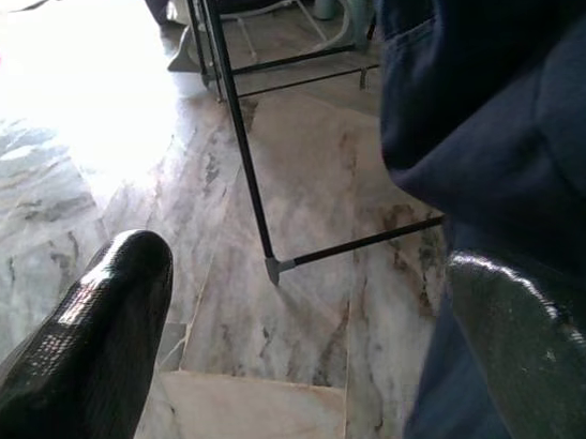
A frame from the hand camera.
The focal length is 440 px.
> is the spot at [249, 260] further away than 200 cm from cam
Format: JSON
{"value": false}
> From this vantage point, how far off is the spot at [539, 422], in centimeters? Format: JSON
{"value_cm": 7.0}
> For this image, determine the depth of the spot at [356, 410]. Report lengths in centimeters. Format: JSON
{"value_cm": 74.5}
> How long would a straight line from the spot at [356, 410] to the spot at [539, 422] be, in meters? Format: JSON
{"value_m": 0.741}
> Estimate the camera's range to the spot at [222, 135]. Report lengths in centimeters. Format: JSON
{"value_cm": 124.0}
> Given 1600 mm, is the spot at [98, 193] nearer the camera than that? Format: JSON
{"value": true}
